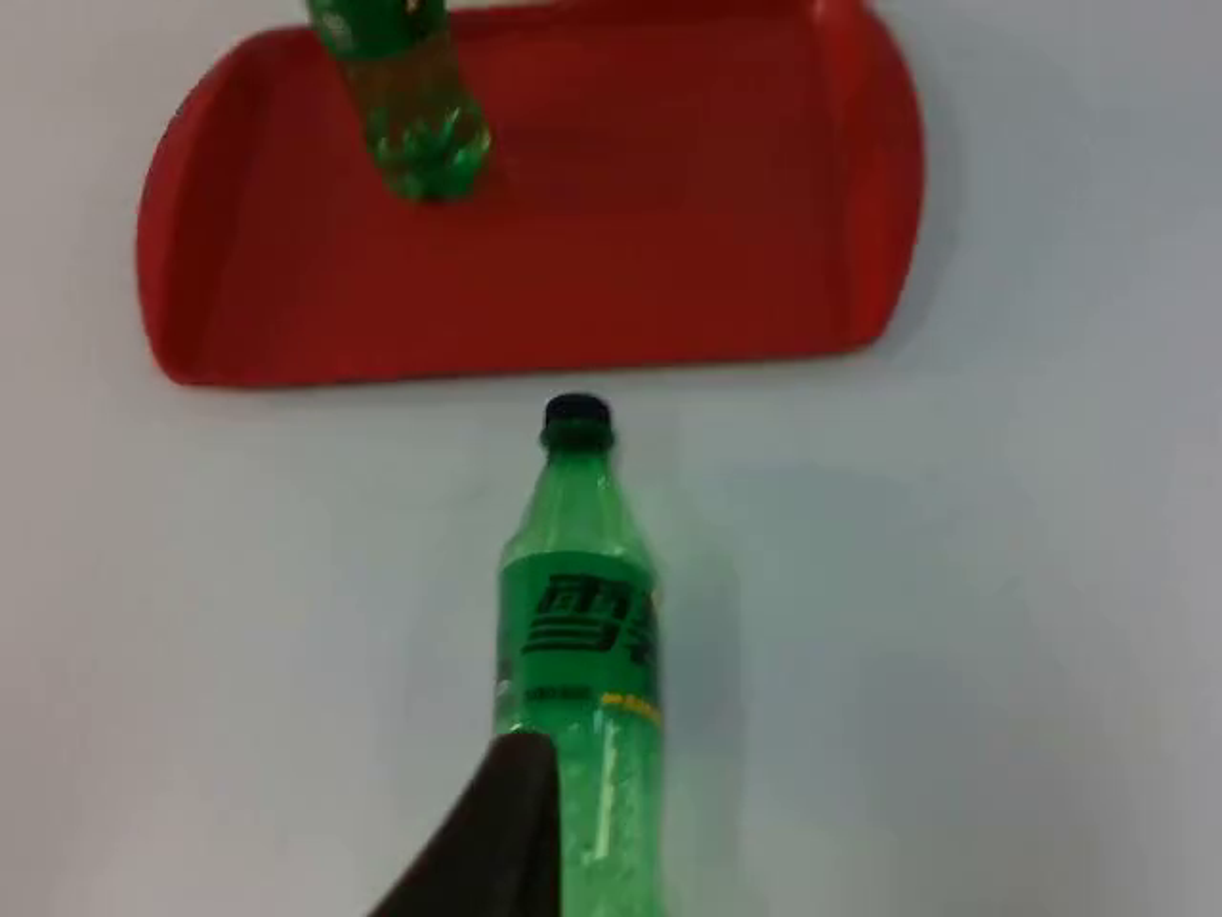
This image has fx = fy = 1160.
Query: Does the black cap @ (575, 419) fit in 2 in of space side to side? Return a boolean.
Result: true
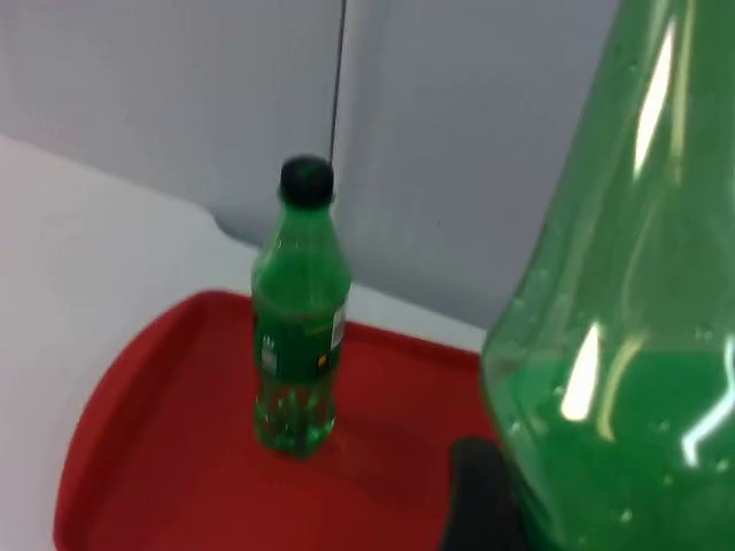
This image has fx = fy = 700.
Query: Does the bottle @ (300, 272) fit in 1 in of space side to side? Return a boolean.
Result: false
